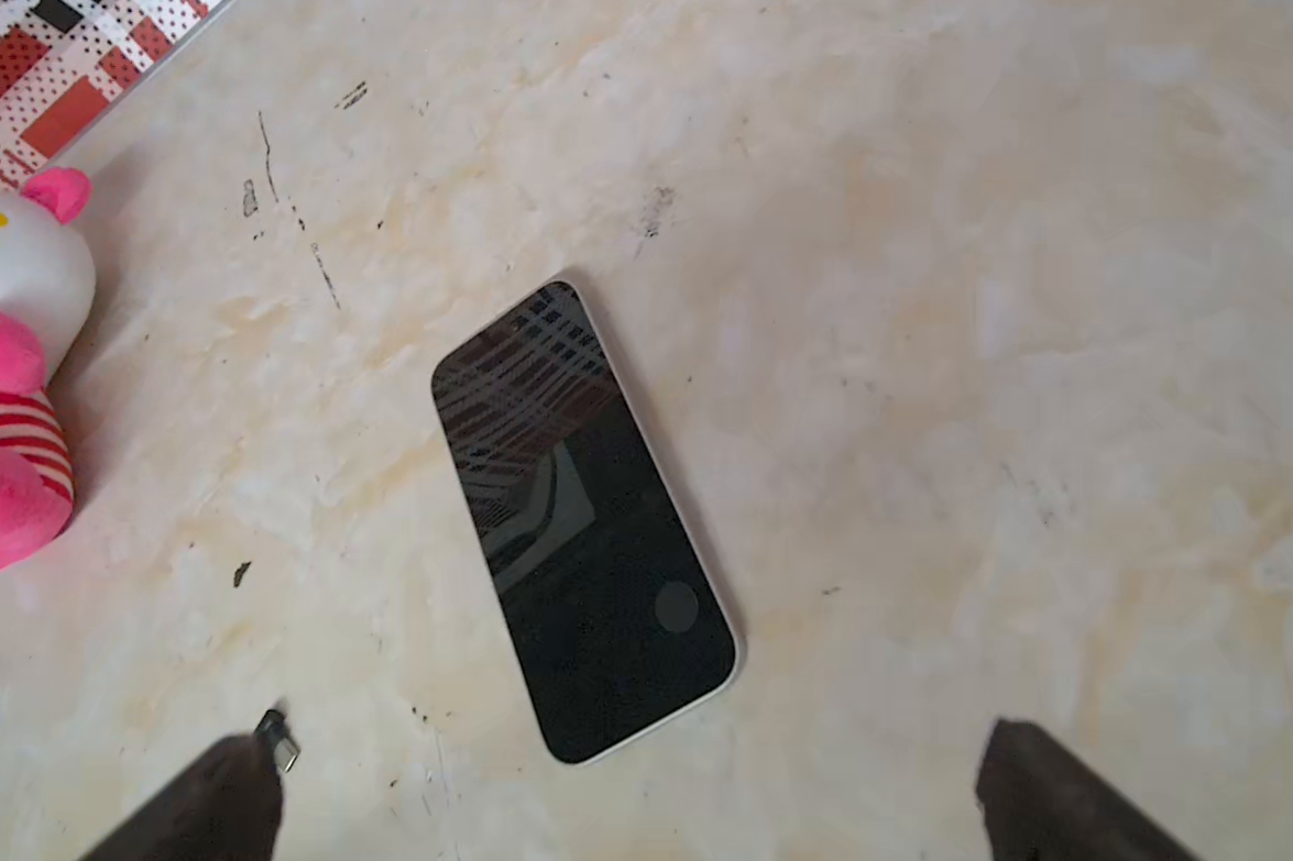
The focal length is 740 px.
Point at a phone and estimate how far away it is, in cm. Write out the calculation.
Pixel: (624, 639)
Edge pixels: (477, 334), (658, 722)
Apparent size = √((658 − 477)² + (722 − 334)²) = 428 px
Actual size ≈ 15.0 cm
Depth = focal length × actual size / apparent size = 740 × 15.0 / 428 = 25.9 cm
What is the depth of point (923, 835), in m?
0.196
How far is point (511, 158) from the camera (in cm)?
33.0
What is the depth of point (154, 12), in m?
0.496
